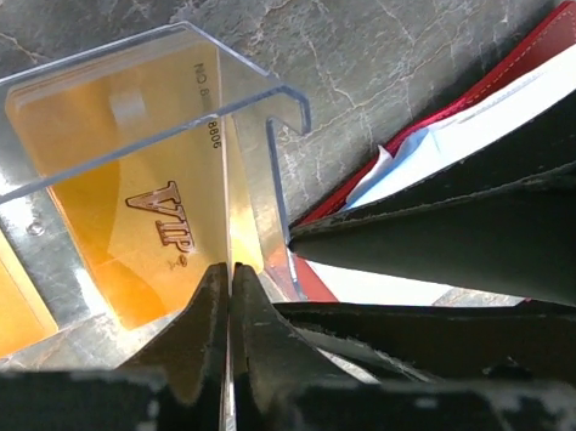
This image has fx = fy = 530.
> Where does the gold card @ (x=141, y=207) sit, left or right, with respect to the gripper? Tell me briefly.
Confirmed: left.
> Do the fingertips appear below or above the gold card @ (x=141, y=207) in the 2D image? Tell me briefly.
In the 2D image, the fingertips are below the gold card @ (x=141, y=207).
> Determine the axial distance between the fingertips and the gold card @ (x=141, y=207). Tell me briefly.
Around 0.018 metres to go.
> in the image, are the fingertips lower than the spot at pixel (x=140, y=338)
No.
